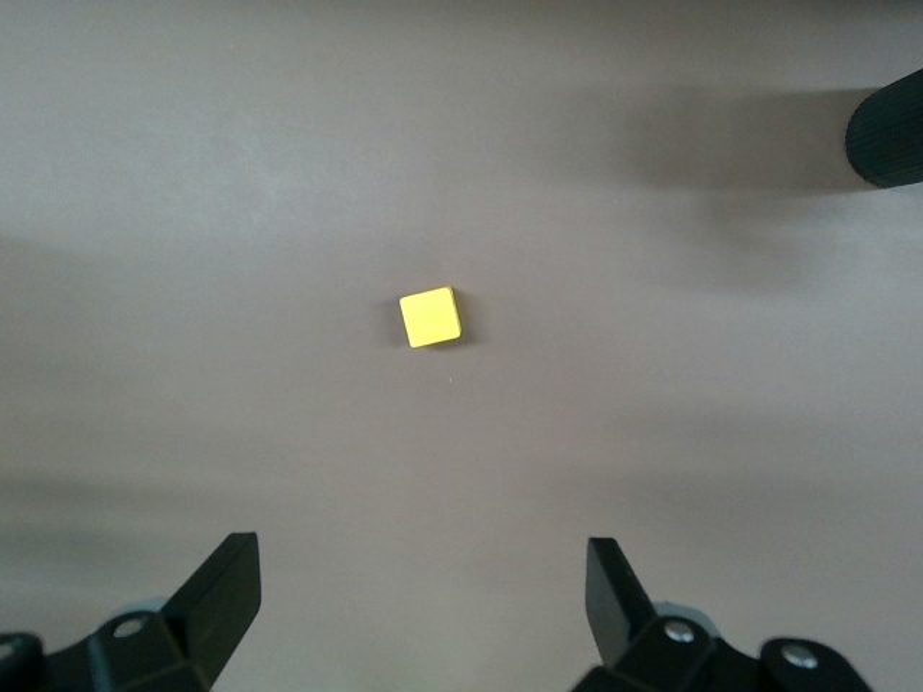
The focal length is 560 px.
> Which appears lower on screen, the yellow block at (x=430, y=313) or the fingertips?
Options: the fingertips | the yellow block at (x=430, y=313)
the fingertips
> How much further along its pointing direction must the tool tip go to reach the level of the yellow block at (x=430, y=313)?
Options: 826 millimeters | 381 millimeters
381 millimeters
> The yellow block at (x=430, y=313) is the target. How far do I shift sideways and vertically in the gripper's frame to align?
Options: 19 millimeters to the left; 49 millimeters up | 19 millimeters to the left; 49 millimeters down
19 millimeters to the left; 49 millimeters up
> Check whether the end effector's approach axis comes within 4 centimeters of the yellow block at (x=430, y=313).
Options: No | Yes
No
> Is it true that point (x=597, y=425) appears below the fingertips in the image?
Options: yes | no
no
